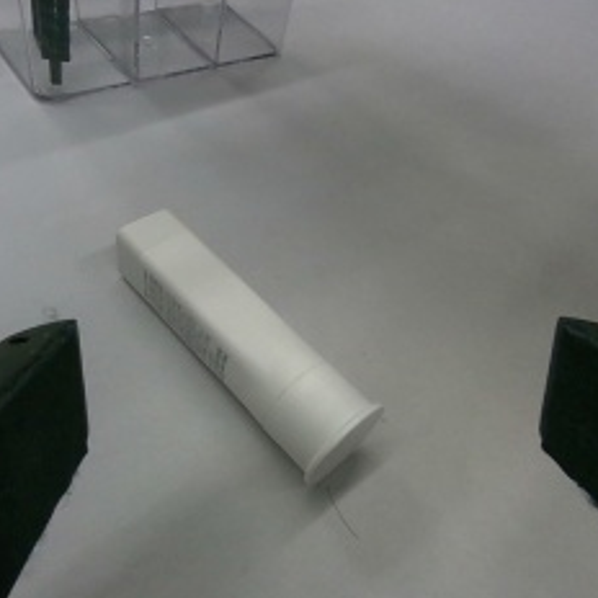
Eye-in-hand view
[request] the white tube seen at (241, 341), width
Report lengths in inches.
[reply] The estimated width of the white tube seen at (241, 341) is 0.9 inches.
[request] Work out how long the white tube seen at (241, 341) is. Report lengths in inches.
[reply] At full length, the white tube seen at (241, 341) measures close to 3.5 inches.
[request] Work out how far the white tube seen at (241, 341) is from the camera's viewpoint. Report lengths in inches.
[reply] The depth of the white tube seen at (241, 341) is 5.6 inches.
